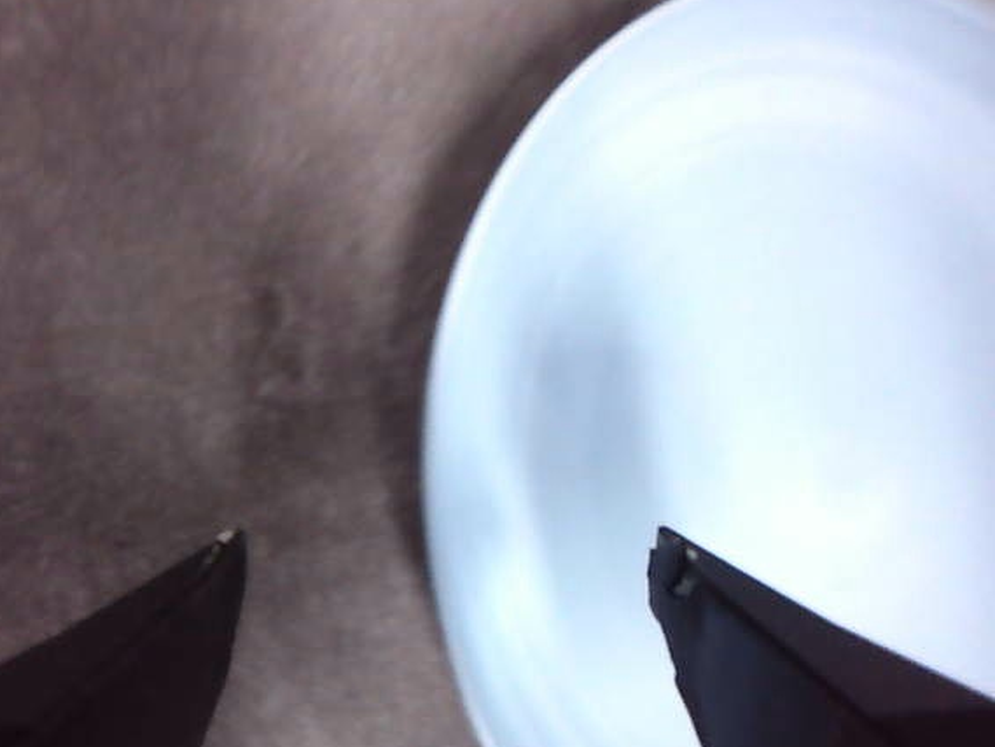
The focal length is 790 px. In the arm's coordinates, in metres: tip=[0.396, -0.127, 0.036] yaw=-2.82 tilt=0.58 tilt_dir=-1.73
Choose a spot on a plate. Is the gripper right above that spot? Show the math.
Plate: pixel (717, 324)
Spot straight below the gripper: (444, 556)
Gap right in the image ~ 0.067 m
Gap up in the image ~ 0.048 m
Image right, in the arm's axes = (cos(yaw), sin(yaw)) = (cos(-2.82), sin(-2.82)) = (-0.949, -0.316)
Image up, in the arm's axes = (-sin(yaw), cos(yaw)) = (0.316, -0.949)
Move = gap right * image right + gap up * image up = 0.067 * (-0.949, -0.316) + 0.048 * (0.316, -0.949) = (-0.048, -0.067) m
Goal = tip + move = (0.396, -0.127) + (-0.048, -0.067) = (0.348, -0.194) m
Length of the move = sqrt((-0.048)**2 + (-0.067)**2) = 0.082 m
Lined up (within 0.02 m)? 0.082 >= 0.02, so no
